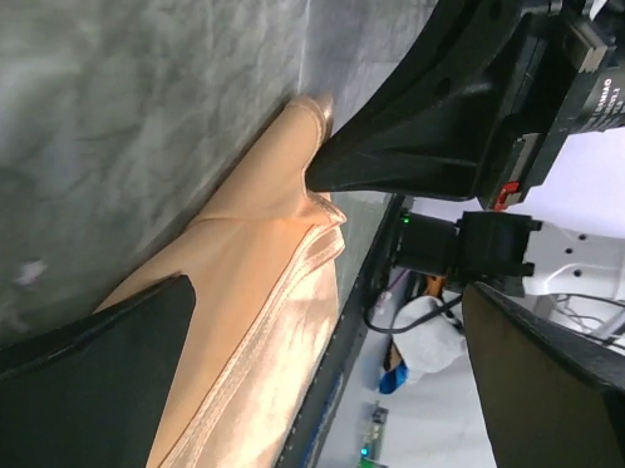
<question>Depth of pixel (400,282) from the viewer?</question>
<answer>about 71.5 cm</answer>
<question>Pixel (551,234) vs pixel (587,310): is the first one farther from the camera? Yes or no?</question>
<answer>no</answer>
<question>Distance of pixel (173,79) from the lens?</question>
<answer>about 13.3 cm</answer>
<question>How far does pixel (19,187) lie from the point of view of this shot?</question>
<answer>about 9.7 cm</answer>
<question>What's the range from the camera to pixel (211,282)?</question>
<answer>about 16.9 cm</answer>
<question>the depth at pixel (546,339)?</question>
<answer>about 9.3 cm</answer>
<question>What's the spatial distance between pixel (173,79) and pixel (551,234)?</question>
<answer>about 41.8 cm</answer>
